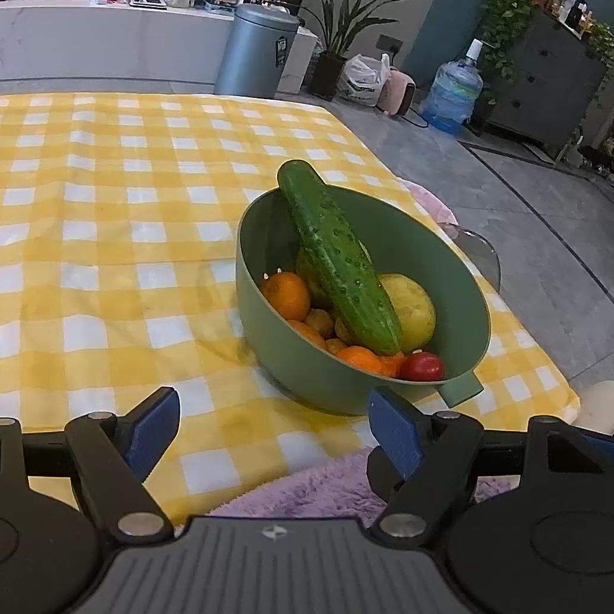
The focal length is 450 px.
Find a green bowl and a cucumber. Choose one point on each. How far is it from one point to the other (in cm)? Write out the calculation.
Green bowl: pixel (399, 244), depth ~ 38.2 cm
Cucumber: pixel (346, 274), depth ~ 29.6 cm
Difference across the image ~ 6.8 cm
Depth difference = 38.2 - 29.6 = 8.6 cm
Distance = sqrt(difference across the image**2 + depth difference**2) = sqrt(6.8**2 + 8.6**2) = 11.0 cm
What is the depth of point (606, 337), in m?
1.341
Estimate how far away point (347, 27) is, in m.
1.817
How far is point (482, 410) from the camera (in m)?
0.344
